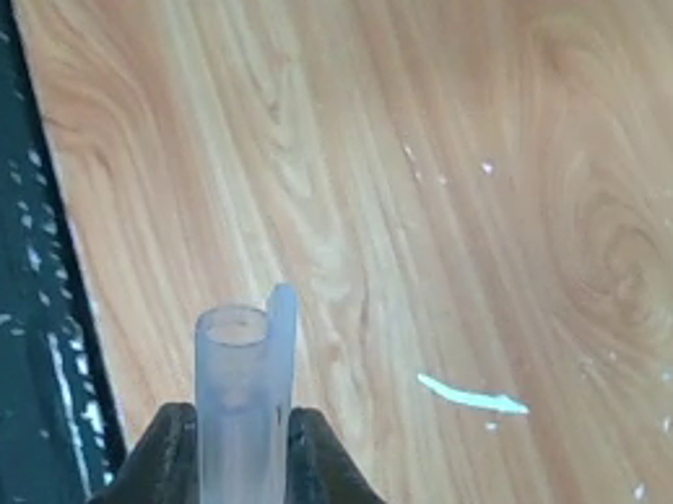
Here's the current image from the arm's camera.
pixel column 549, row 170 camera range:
0.326 m
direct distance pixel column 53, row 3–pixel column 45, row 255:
0.097 m
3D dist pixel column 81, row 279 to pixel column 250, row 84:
0.089 m
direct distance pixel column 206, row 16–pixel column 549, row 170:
0.132 m
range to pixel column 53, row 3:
0.373 m
